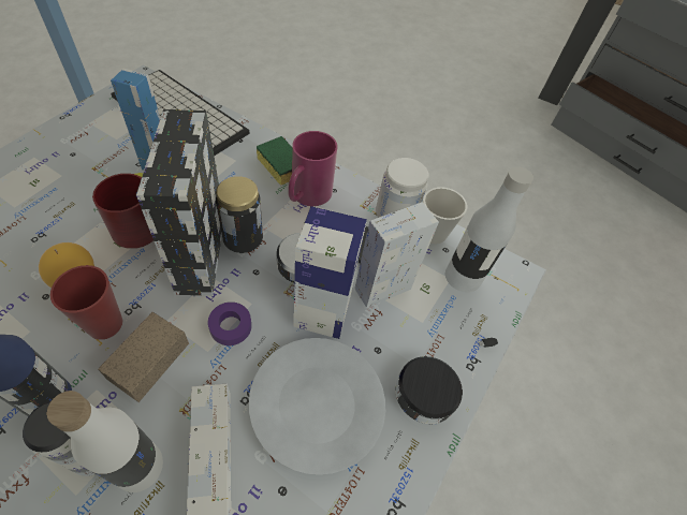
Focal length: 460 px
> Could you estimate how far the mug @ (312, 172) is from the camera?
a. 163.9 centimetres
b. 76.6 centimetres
b. 76.6 centimetres
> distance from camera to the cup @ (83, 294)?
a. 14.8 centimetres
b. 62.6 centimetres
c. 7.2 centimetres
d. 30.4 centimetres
b. 62.6 centimetres
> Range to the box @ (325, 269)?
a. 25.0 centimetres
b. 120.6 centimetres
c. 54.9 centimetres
c. 54.9 centimetres
